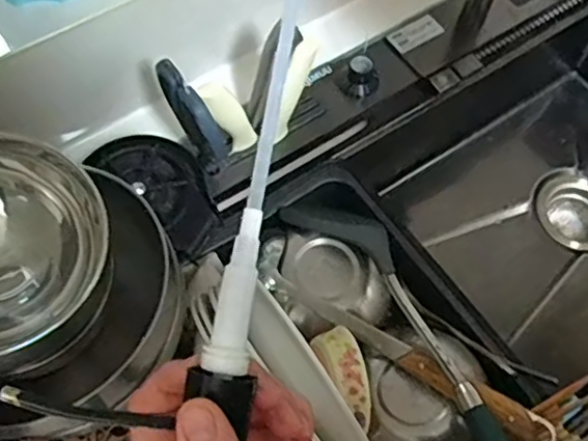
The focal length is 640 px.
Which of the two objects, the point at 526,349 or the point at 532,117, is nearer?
the point at 532,117

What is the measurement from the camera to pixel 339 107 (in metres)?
0.682

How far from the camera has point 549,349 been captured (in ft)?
3.802

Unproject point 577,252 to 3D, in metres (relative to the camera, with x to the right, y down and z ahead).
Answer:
(0.361, 0.041, 0.820)

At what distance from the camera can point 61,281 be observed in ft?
1.357

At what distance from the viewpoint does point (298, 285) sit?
0.615 m

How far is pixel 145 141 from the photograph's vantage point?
601mm

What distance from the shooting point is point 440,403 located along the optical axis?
55.8cm

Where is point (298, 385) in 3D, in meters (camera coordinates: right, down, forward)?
(0.003, 0.114, 0.439)

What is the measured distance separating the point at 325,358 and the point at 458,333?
0.149 metres

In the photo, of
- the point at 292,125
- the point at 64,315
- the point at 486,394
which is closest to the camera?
the point at 64,315

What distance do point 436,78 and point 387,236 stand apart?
0.594 ft

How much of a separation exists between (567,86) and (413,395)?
58.0 cm

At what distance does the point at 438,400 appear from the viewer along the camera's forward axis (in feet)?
1.833

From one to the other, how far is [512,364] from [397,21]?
0.381m

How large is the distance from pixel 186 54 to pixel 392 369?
1.219 feet

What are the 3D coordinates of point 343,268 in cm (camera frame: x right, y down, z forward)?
(4.9, 4.7, 62.5)

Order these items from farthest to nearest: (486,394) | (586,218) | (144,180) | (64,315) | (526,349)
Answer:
(526,349) > (586,218) > (144,180) > (486,394) > (64,315)

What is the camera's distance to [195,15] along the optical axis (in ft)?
2.129

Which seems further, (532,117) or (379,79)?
(532,117)

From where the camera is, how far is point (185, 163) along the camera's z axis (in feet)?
1.991

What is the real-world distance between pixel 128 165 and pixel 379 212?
25.5 cm

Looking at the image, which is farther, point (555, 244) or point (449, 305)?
point (555, 244)
